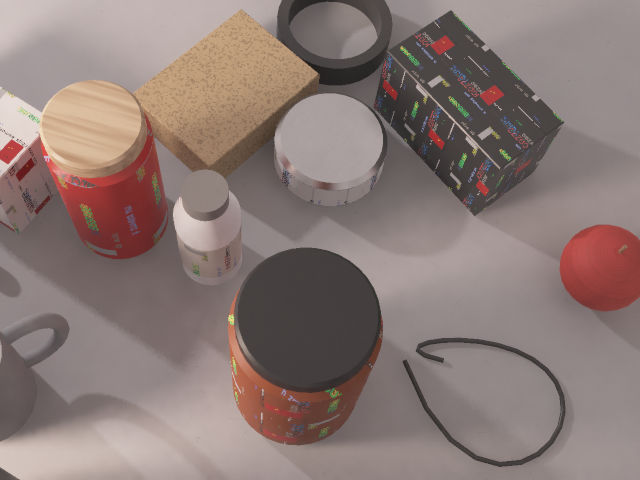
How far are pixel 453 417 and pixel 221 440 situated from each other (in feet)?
0.528

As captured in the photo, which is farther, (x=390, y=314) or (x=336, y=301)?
(x=390, y=314)

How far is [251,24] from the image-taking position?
68.8cm

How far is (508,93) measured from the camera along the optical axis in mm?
630

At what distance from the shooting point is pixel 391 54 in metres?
0.637

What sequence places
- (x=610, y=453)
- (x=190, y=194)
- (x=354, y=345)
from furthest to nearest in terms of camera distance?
(x=610, y=453) > (x=190, y=194) > (x=354, y=345)

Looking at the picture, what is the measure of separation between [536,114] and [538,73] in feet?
0.402

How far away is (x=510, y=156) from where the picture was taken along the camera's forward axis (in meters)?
0.609

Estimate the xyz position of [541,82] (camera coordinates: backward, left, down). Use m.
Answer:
(-0.730, -0.184, -0.131)

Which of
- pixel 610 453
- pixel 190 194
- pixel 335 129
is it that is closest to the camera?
pixel 190 194

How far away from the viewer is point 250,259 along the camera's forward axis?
0.647 metres

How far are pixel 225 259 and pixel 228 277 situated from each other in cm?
3.6

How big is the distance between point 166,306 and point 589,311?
1.018 ft

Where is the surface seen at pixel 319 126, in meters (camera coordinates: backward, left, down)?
(-0.657, 0.000, -0.085)

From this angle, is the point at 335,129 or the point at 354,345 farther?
the point at 335,129

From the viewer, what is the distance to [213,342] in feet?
2.034

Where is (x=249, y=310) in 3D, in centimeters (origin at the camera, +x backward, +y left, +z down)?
(-47.4, 3.8, 3.8)

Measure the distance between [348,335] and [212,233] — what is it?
13.6 cm

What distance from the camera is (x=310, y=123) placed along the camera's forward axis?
657 mm

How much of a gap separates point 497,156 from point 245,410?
244 millimetres

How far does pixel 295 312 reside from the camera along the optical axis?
47.6 centimetres

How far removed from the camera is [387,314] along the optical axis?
637mm

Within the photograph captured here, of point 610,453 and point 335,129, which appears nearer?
point 610,453
